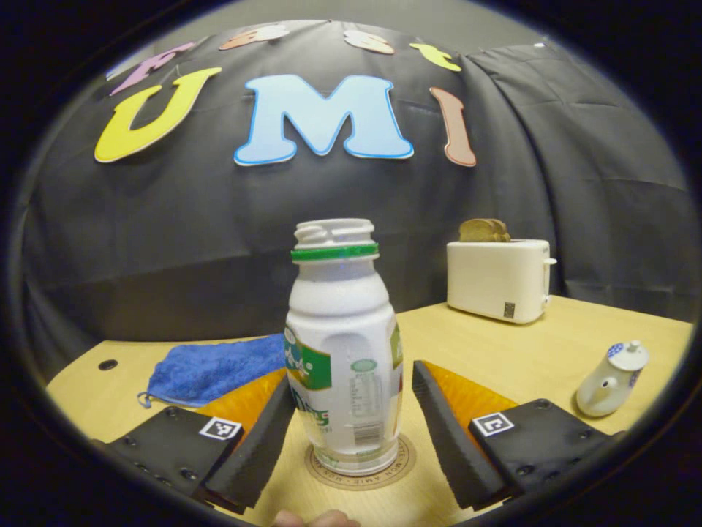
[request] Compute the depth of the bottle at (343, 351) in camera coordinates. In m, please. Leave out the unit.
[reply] 0.086
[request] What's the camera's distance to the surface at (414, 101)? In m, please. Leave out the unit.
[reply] 0.494
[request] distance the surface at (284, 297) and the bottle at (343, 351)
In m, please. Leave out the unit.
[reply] 0.394
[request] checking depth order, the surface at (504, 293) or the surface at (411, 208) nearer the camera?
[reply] surface at (504, 293)
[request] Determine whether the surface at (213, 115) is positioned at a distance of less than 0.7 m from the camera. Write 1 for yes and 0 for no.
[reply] 1
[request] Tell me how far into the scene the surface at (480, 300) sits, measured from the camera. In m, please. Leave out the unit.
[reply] 0.450
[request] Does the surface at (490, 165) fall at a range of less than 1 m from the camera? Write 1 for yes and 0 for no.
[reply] 1
